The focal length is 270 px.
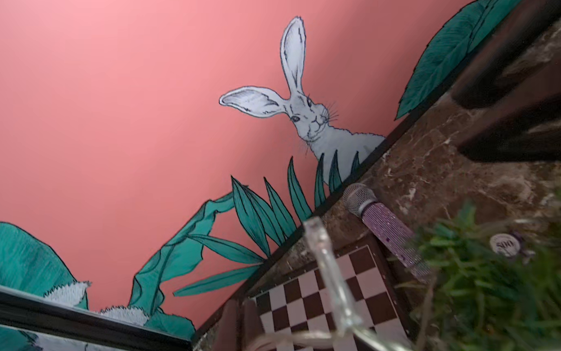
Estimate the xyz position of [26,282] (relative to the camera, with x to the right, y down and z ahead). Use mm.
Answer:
(-420, 167, 405)

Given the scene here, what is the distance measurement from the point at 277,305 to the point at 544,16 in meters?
0.469

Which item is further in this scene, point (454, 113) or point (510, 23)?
point (454, 113)

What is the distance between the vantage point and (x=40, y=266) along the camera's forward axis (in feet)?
1.327

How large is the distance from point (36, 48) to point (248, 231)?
429mm

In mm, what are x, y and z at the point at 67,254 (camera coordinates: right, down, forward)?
(-353, 123, 415)

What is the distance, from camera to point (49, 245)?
1.292ft

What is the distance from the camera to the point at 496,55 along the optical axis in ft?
0.410

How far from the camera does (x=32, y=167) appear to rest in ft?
1.101

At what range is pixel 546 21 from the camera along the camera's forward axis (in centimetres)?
11.1

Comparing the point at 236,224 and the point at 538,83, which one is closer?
the point at 538,83

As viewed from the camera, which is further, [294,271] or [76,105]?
[294,271]

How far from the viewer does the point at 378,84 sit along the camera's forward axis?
51.4 cm

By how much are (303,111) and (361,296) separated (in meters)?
0.278

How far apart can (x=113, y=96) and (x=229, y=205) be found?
25.9cm

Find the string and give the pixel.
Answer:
(332,278)

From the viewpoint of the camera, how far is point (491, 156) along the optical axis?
0.133 metres

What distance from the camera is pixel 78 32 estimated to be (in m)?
0.293
